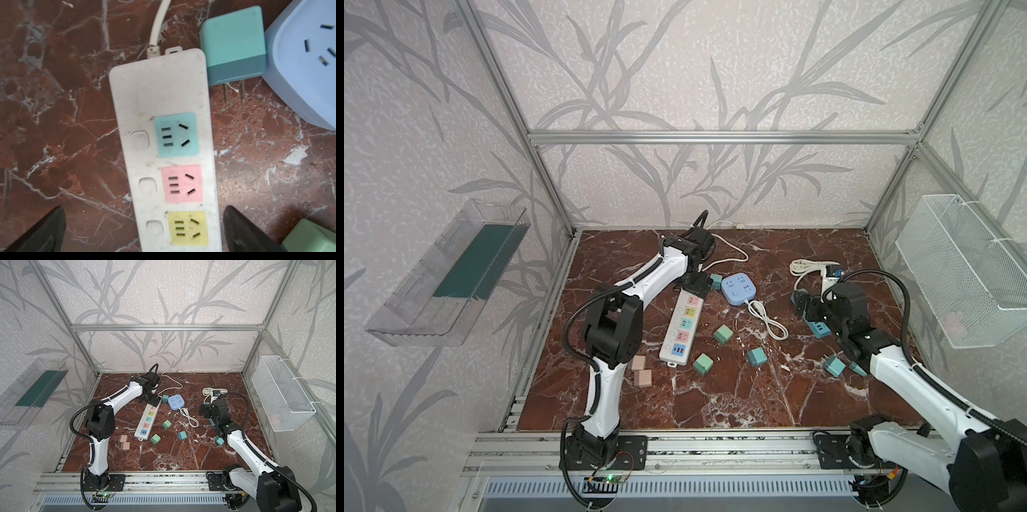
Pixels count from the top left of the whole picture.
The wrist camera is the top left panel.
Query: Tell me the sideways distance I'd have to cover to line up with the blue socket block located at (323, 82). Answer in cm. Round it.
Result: The side offset from the fingertips to the blue socket block located at (323, 82) works out to 12 centimeters right.
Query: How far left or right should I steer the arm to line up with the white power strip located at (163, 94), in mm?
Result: The left/right displacement of the white power strip located at (163, 94) relative to the tool tip is 17 millimeters right.
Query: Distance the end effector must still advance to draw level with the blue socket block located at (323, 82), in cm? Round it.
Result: In the gripper's forward direction, the gap from the tips to the blue socket block located at (323, 82) measures 5 centimeters.
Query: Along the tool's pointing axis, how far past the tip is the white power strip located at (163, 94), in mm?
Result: The approach-axis offset between the TCP and the white power strip located at (163, 94) is 65 millimeters.
